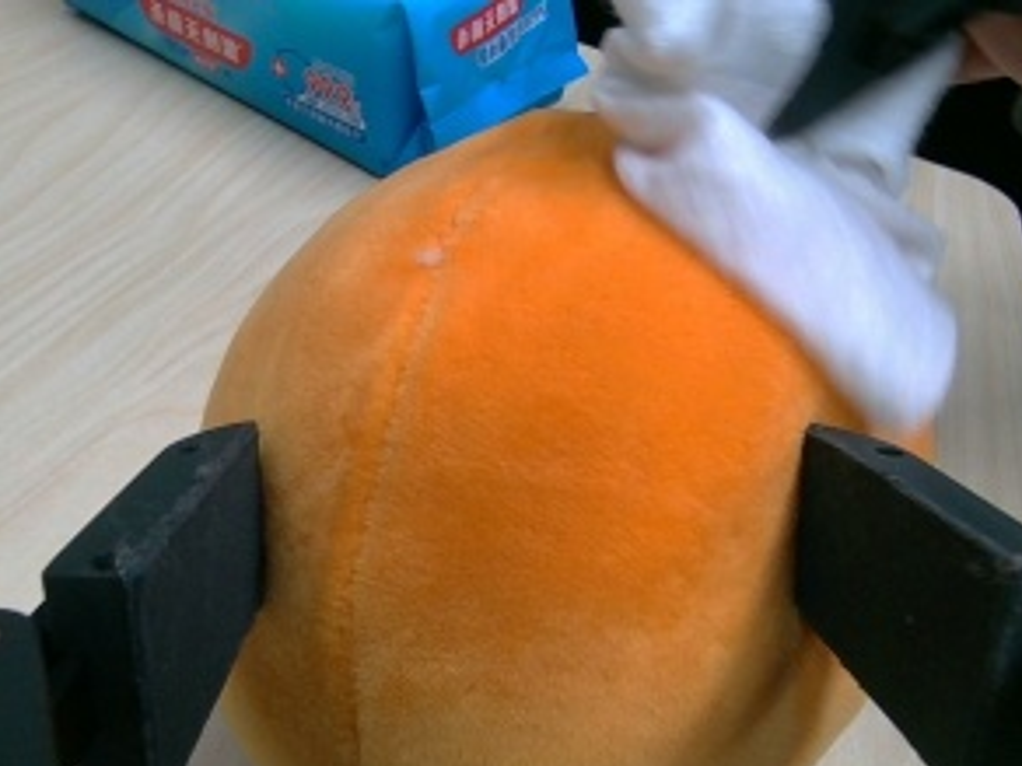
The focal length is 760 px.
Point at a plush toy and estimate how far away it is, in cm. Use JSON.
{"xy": [523, 379], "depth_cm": 7.9}
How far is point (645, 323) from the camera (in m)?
0.081
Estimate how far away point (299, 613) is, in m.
0.083
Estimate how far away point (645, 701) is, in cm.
7.7
